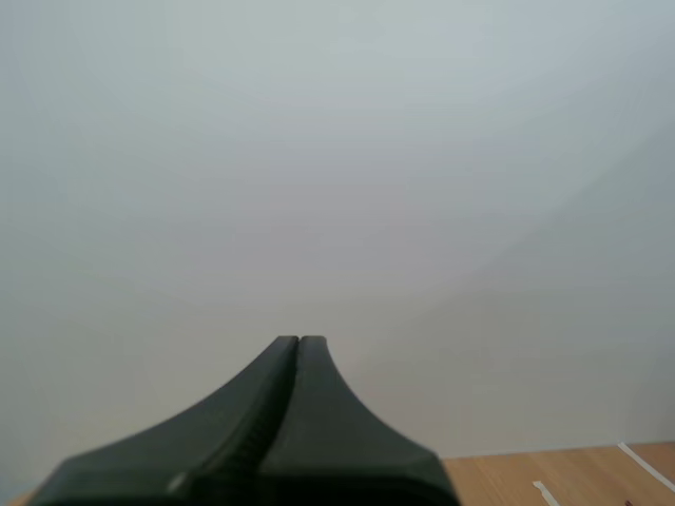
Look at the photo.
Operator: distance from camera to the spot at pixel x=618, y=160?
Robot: About 52.4 cm from the camera.
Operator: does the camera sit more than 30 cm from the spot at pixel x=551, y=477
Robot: yes
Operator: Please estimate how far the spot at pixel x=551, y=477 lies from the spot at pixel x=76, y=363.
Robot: I get 62.1 cm.
